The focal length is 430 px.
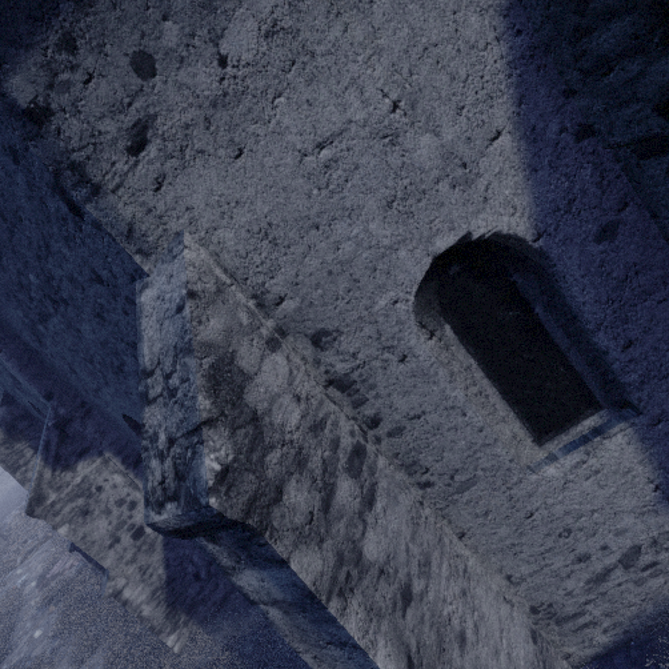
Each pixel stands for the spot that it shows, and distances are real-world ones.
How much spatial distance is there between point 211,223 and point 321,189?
0.77m

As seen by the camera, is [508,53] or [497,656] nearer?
[508,53]

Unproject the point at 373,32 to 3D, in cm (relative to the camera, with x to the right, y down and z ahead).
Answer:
(24, -179, 236)

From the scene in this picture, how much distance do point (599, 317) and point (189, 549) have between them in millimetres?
8186

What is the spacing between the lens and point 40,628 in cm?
1468

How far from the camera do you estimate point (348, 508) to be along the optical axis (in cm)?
284

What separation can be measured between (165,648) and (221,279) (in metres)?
8.22

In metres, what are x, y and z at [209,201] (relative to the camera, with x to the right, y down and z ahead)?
(-0.81, -0.88, 2.79)

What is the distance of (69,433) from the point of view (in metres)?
7.71

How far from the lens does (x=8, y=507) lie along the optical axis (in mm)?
53384

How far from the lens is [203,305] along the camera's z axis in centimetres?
264

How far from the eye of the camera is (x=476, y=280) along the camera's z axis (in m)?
3.03

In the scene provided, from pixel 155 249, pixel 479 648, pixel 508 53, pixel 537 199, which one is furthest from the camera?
pixel 479 648

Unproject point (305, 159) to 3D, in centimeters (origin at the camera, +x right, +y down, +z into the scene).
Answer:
(-18, -113, 265)

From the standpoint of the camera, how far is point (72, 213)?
9.95 feet

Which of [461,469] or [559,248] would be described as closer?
[559,248]

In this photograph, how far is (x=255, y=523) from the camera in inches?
91.4

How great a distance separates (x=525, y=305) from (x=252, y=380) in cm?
201

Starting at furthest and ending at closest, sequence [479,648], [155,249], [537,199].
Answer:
[479,648] → [155,249] → [537,199]

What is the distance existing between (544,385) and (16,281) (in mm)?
5658

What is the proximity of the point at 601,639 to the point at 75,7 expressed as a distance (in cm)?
637

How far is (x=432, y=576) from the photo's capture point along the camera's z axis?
318 centimetres

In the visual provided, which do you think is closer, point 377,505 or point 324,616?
point 324,616
